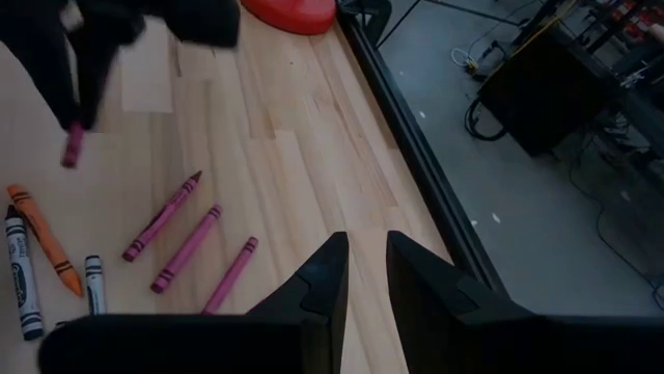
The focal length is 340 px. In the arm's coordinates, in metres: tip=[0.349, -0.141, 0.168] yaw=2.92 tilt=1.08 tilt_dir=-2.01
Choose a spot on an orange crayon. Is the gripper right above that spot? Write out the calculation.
Orange crayon: at (19, 195)
Going straight down, the gripper lands at: (258, 357)
Gap right in the picture: about -0.179 m
Gap up in the picture: about 0.083 m
Picture right, in the arm's axes = (cos(yaw), sin(yaw)) = (cos(2.92), sin(2.92)) = (-0.976, 0.220)
Picture up, in the arm's axes = (-sin(yaw), cos(yaw)) = (-0.220, -0.976)
Move = gap right * picture right + gap up * picture up = -0.179 * (-0.976, 0.220) + 0.083 * (-0.220, -0.976) = (0.156, -0.120) m
Goal = tip + move = (0.349, -0.141) + (0.156, -0.120) = (0.505, -0.261) m
Length of the move = sqrt(0.156^2 + (-0.120)^2) = 0.197 m
Lined up (within 0.02 m)? 0.197 >= 0.02, so no
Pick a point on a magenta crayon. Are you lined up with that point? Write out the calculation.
Magenta crayon: at (167, 212)
Going straight down, the gripper lands at: (258, 357)
Gap right in the picture: about -0.087 m
Gap up in the picture: about 0.093 m
Picture right, in the arm's axes = (cos(yaw), sin(yaw)) = (cos(2.92), sin(2.92)) = (-0.976, 0.220)
Picture up, in the arm's axes = (-sin(yaw), cos(yaw)) = (-0.220, -0.976)
Move = gap right * picture right + gap up * picture up = -0.087 * (-0.976, 0.220) + 0.093 * (-0.220, -0.976) = (0.064, -0.110) m
Goal = tip + move = (0.349, -0.141) + (0.064, -0.110) = (0.413, -0.251) m
Length of the move = sqrt(0.064^2 + (-0.110)^2) = 0.127 m
Lined up (within 0.02 m)? 0.127 >= 0.02, so no
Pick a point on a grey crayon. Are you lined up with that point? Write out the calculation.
Grey crayon: at (15, 226)
Going straight down, the gripper lands at: (258, 357)
Gap right in the picture: about -0.169 m
Gap up in the picture: about 0.060 m
Picture right, in the arm's axes = (cos(yaw), sin(yaw)) = (cos(2.92), sin(2.92)) = (-0.976, 0.220)
Picture up, in the arm's axes = (-sin(yaw), cos(yaw)) = (-0.220, -0.976)
Move = gap right * picture right + gap up * picture up = -0.169 * (-0.976, 0.220) + 0.060 * (-0.220, -0.976) = (0.152, -0.096) m
Goal = tip + move = (0.349, -0.141) + (0.152, -0.096) = (0.501, -0.237) m
Length of the move = sqrt(0.152^2 + (-0.096)^2) = 0.180 m
Lined up (within 0.02 m)? 0.180 >= 0.02, so no
